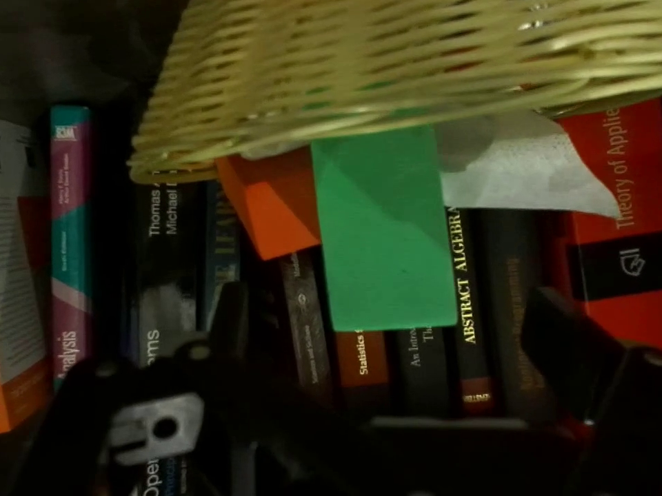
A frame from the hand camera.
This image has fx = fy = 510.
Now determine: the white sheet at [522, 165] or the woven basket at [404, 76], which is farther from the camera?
Looking at the white sheet at [522, 165] and the woven basket at [404, 76], the one further back is the white sheet.
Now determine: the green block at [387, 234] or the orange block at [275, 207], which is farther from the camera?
Looking at the green block at [387, 234] and the orange block at [275, 207], the one further back is the orange block.
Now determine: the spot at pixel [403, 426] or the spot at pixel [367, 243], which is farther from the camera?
Looking at the spot at pixel [403, 426] and the spot at pixel [367, 243], the one further back is the spot at pixel [367, 243].
